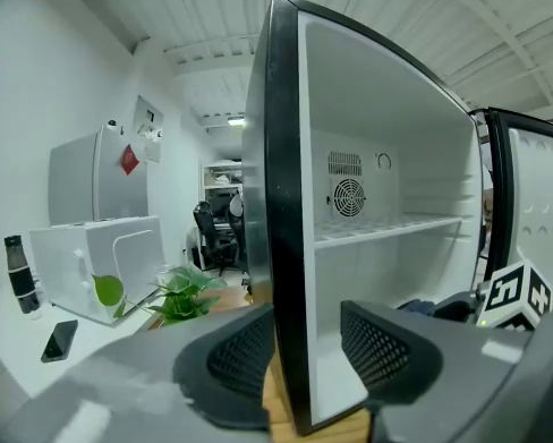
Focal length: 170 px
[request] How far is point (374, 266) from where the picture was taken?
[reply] 0.380 metres.
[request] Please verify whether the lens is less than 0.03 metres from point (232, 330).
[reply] No.
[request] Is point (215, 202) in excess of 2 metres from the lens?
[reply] Yes.
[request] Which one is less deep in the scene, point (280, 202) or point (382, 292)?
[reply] Point (280, 202).
